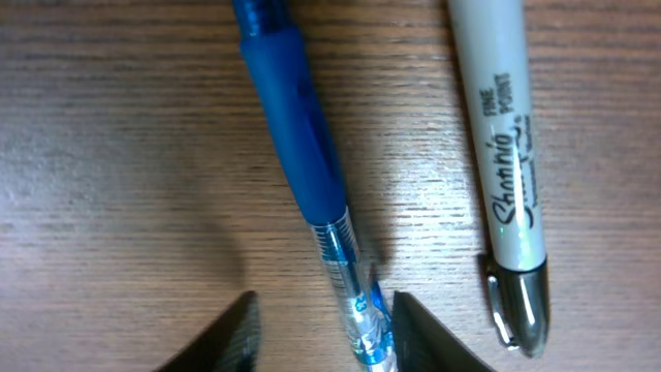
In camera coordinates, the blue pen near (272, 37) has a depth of 56 mm.
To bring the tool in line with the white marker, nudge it right.
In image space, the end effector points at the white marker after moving up.
